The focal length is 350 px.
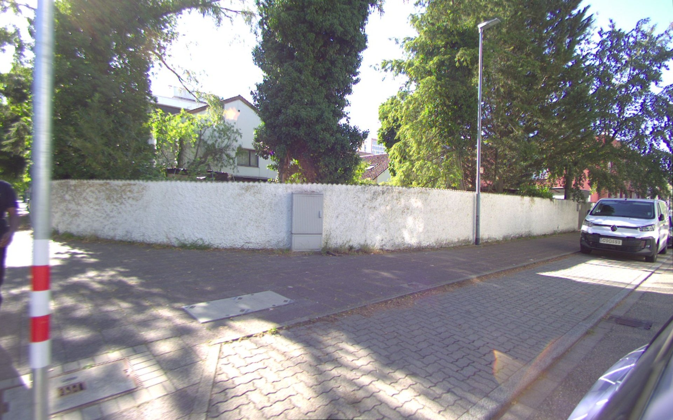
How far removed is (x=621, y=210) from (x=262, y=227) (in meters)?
11.6

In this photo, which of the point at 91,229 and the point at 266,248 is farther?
the point at 91,229

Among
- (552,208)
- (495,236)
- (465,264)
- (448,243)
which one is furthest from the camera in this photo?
(552,208)

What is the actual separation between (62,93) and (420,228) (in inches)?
366

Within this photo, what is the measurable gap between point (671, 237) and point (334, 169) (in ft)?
39.2

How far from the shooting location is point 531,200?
15.1m

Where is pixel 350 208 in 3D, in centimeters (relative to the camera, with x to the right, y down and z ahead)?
(47, 7, 899)

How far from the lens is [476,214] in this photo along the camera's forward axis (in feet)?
38.6

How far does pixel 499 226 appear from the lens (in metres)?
12.9

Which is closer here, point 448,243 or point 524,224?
point 448,243

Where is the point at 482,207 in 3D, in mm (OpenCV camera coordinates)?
(5234, 58, 12091)

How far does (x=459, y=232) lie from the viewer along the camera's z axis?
36.4 feet

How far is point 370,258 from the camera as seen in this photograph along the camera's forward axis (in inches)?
306

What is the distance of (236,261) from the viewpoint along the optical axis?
272 inches

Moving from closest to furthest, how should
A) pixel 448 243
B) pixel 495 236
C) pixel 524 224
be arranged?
pixel 448 243 → pixel 495 236 → pixel 524 224

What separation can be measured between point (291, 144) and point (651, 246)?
10702 millimetres

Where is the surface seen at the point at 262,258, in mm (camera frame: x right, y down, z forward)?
(-1480, 1067, 7351)

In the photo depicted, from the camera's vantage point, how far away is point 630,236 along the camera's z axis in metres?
10.3

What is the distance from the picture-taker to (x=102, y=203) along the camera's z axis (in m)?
9.10

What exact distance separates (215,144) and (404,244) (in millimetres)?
16605

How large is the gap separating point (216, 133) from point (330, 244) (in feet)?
58.3

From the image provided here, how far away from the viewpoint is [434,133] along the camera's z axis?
1506 cm

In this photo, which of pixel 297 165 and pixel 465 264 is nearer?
pixel 465 264
